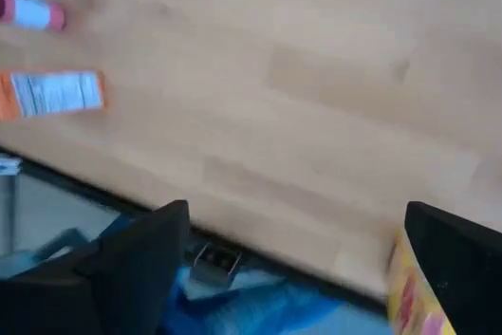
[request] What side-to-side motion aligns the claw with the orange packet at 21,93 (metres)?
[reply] Probably 0.232 m to the left.
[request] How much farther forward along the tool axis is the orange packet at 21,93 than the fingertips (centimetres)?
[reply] Still 17.7 cm.
